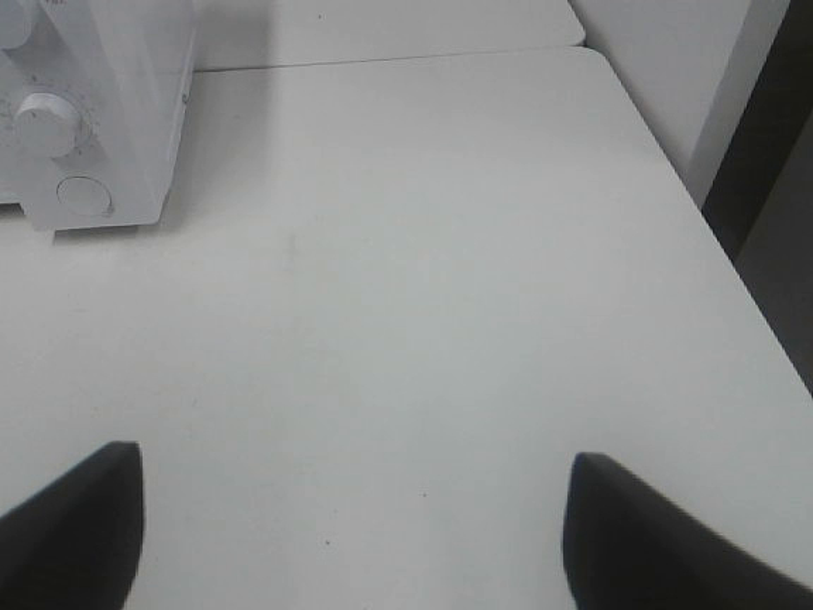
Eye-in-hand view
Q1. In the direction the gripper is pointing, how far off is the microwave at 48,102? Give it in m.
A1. 0.354 m.

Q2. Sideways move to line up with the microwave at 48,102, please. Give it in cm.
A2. 18.4 cm to the left.

